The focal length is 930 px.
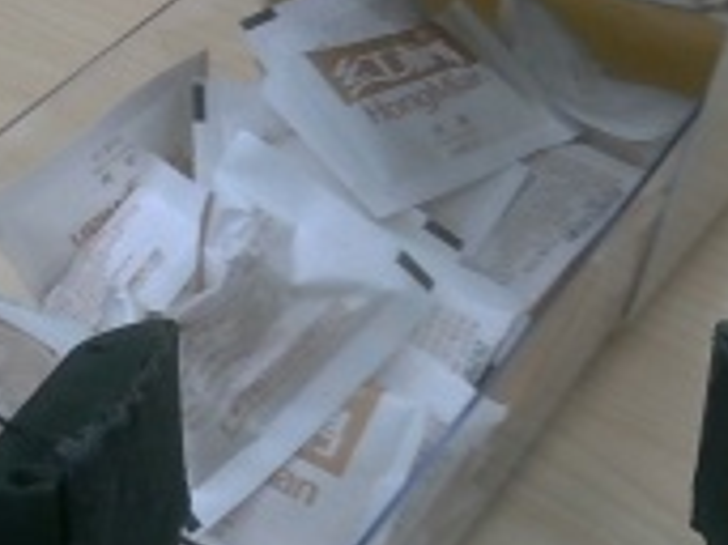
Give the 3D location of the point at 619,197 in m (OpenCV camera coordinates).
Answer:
(0.059, -0.017, 0.215)

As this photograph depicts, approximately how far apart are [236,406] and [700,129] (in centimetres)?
11.2

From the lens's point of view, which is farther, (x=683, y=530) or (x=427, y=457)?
(x=683, y=530)

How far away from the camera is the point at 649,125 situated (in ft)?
0.716

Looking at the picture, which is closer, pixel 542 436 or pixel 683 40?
pixel 683 40

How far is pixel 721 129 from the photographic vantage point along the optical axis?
21.4cm

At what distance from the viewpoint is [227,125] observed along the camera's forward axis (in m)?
0.229

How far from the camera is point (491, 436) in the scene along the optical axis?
7.33 inches

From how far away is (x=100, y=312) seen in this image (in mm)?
201

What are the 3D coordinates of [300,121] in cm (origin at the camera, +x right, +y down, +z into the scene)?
(-1.4, -3.4, 21.2)

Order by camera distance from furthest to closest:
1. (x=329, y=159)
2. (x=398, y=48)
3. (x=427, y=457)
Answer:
(x=398, y=48), (x=329, y=159), (x=427, y=457)

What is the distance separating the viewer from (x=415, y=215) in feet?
0.677

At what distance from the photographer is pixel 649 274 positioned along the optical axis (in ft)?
0.741

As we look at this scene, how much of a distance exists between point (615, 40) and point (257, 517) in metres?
0.140

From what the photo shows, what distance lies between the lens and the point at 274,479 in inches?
6.96

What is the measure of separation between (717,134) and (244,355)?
117 mm

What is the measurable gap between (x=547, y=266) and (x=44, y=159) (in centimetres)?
11.5

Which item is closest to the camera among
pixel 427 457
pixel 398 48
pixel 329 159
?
pixel 427 457

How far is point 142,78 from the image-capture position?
0.223 metres

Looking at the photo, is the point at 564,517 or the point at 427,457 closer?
the point at 427,457

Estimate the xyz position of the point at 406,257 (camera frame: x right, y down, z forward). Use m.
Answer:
(0.008, -0.003, 0.184)

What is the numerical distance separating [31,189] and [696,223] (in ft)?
0.544
